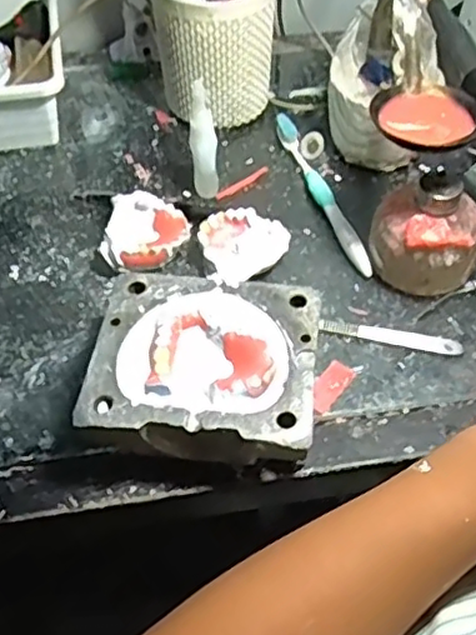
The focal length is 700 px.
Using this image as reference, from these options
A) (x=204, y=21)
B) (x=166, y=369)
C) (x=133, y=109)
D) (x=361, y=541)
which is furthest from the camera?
(x=133, y=109)

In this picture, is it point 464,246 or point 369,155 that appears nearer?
point 464,246

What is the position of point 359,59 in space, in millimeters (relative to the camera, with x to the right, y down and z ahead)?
(93, -196, 555)

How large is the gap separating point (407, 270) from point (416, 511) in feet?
0.59

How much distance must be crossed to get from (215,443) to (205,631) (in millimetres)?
101

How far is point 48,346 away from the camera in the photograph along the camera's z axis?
0.46 metres

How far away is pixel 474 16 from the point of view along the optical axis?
2.223 ft

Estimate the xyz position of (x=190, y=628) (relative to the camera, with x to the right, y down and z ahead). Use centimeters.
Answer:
(-2.2, 14.2, 31.2)

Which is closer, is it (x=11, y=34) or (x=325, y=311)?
(x=325, y=311)

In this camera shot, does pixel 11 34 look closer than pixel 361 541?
No

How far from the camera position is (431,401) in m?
0.43

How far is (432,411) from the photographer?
42.8 centimetres

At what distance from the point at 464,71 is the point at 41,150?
13.88 inches

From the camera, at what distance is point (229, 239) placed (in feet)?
1.66

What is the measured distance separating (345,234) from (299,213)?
0.05 m

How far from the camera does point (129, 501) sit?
15.40 inches

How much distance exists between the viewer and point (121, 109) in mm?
632

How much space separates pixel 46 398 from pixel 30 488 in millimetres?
60

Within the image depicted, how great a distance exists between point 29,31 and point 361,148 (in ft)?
1.00

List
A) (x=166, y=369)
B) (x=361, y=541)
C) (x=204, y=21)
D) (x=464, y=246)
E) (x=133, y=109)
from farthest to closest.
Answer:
1. (x=133, y=109)
2. (x=204, y=21)
3. (x=464, y=246)
4. (x=166, y=369)
5. (x=361, y=541)

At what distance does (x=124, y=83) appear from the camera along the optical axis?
0.66 metres

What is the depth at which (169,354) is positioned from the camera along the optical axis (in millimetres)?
408

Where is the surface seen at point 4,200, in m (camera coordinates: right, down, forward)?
(-0.177, -0.088, 0.555)
